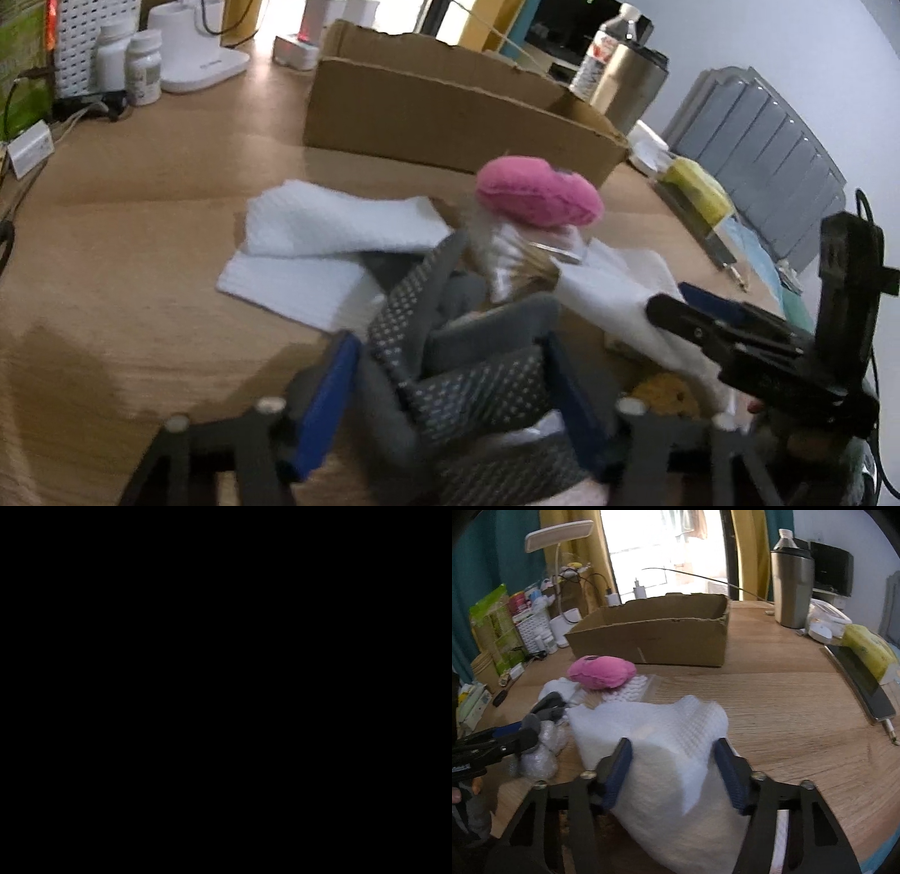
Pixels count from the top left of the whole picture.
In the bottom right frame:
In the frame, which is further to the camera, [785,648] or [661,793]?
[785,648]

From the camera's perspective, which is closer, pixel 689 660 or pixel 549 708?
pixel 549 708

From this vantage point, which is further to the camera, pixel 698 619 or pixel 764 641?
pixel 764 641

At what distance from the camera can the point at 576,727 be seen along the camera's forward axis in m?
0.133

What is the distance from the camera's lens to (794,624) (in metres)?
0.275

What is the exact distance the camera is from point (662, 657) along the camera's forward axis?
232mm

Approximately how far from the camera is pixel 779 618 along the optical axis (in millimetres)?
295

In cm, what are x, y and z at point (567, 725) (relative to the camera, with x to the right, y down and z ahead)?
(-13.2, 4.1, 18.3)

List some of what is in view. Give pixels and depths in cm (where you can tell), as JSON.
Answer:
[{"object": "open cardboard box", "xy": [658, 633], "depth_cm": 20.1}, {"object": "white textured cloth", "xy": [663, 750], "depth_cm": 11.4}, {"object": "phone", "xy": [859, 685]}, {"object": "steel tumbler", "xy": [791, 587], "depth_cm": 22.6}, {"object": "pink plush", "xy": [602, 672], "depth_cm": 15.1}]

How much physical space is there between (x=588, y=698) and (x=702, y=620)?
146 mm

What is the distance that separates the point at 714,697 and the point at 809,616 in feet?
0.934

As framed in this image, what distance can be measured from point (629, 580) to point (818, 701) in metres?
2.247

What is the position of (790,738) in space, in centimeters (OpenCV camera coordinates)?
(10.4, 4.2, 13.3)

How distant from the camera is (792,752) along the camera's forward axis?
12.3 centimetres

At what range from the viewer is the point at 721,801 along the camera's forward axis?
0.319 ft

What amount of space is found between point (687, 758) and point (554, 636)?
1.546ft

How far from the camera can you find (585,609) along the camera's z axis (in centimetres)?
45.0

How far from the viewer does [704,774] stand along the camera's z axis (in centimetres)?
10.8
